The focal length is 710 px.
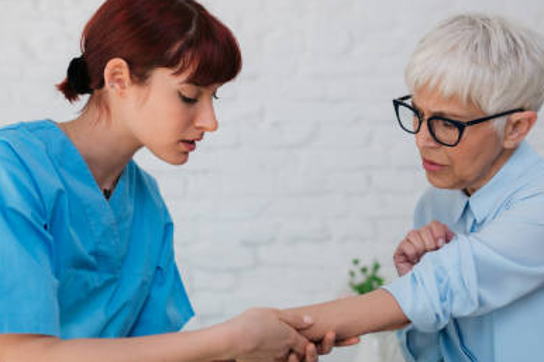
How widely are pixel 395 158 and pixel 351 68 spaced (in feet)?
1.19

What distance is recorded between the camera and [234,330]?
1201 mm

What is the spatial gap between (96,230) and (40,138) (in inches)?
7.8

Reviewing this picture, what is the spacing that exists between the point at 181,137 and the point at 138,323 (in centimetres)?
44

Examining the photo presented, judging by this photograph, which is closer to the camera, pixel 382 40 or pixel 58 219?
pixel 58 219

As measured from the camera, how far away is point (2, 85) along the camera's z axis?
2577mm

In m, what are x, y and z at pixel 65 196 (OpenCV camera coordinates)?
(-0.36, 0.03, 1.24)

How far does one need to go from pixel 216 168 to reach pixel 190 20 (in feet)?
4.20

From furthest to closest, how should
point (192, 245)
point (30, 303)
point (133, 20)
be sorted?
point (192, 245)
point (133, 20)
point (30, 303)

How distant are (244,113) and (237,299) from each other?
2.22 feet

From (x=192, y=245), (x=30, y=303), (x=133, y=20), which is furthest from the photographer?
(x=192, y=245)

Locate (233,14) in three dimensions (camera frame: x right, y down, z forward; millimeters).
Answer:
(-142, -606, 2590)

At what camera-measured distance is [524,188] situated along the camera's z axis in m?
1.36

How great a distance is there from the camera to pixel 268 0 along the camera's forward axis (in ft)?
8.51

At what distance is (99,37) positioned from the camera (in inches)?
52.8

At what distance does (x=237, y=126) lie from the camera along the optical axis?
259 centimetres

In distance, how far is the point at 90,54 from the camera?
4.46 ft

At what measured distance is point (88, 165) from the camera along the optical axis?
4.55 feet

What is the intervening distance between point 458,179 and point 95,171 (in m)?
0.73

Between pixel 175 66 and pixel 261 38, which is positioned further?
pixel 261 38

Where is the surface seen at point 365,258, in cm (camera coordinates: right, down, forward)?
(34, 28, 260)

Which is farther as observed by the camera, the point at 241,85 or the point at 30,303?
the point at 241,85

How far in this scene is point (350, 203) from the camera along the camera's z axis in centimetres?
259
